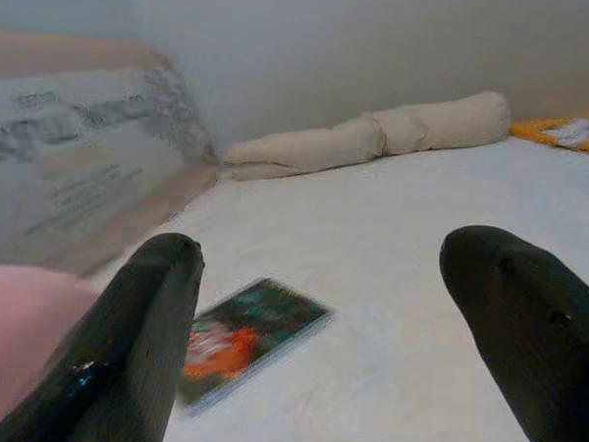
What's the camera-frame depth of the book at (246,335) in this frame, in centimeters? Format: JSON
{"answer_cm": 47.5}
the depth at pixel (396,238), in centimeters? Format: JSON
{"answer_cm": 67.4}
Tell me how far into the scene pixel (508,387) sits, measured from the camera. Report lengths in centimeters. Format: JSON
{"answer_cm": 8.1}
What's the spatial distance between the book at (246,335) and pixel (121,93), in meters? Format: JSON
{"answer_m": 0.879}
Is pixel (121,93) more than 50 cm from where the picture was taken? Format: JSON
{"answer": true}
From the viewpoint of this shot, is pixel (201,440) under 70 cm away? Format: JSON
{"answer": true}
